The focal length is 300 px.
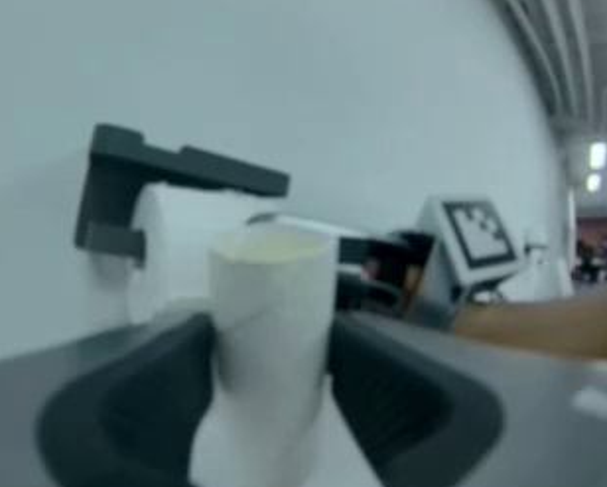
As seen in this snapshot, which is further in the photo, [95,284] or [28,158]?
[95,284]

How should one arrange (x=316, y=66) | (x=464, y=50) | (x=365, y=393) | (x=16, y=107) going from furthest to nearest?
(x=464, y=50) > (x=316, y=66) > (x=16, y=107) > (x=365, y=393)

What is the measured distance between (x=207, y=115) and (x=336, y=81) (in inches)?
9.04

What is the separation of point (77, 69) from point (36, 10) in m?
0.077

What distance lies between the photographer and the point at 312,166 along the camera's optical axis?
39.6 cm

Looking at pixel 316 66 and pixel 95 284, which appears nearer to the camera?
pixel 95 284

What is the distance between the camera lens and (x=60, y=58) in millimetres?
183

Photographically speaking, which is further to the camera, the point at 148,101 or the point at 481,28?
the point at 481,28

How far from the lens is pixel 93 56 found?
20.2 centimetres

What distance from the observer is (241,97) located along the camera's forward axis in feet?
1.026

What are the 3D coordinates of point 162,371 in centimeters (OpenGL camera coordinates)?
(-3.4, -3.4, -7.0)

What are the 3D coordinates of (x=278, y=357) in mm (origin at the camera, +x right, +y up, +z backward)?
(-7, -36, -94)

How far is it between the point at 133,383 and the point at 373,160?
487mm

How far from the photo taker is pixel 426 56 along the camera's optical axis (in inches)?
24.44

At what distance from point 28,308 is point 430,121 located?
766 mm

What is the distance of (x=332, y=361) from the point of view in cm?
10.7

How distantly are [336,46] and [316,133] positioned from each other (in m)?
0.165

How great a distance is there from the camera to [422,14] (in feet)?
2.026

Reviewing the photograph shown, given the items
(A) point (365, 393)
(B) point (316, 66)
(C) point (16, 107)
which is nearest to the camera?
(A) point (365, 393)

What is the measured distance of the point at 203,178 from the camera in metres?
0.209

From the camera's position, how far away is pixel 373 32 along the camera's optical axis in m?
0.474

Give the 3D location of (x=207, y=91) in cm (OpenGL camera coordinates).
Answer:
(-10.5, 16.5, -28.5)

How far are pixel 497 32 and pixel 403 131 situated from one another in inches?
54.04
